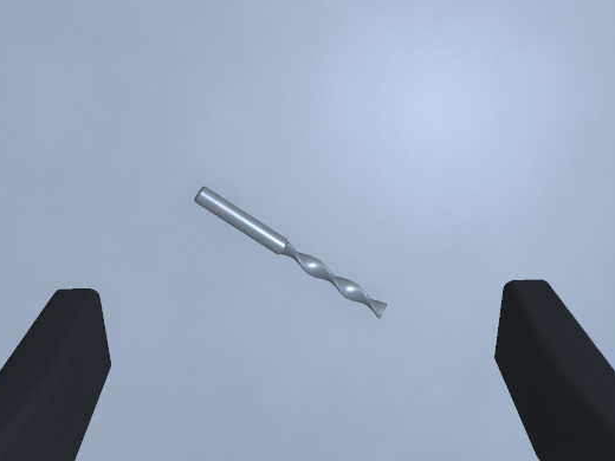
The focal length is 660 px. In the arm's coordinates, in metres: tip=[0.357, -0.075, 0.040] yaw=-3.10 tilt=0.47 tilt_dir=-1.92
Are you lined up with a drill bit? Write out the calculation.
Drill bit: at (283, 247)
Where the gripper would land: (265, 287)
Error right in the picture ≈ 0.004 m
Error up in the picture ≈ 0.012 m
Picture right, in the arm's axes = (cos(yaw), sin(yaw)) = (cos(-3.10), sin(-3.10)) = (-0.999, -0.042)
Picture up, in the arm's axes = (-sin(yaw), cos(yaw)) = (0.042, -0.999)
Move = error right × picture right + error up × picture up = 0.004 × (-0.999, -0.042) + 0.012 × (0.042, -0.999) = (-0.003, -0.012) m
Goal = tip + move = (0.357, -0.075) + (-0.003, -0.012) = (0.354, -0.087) m
Length of the move = √((-0.003)² + (-0.012)²) = 0.012 m
Lined up (within 0.02 m)? 0.012 < 0.02, so yes
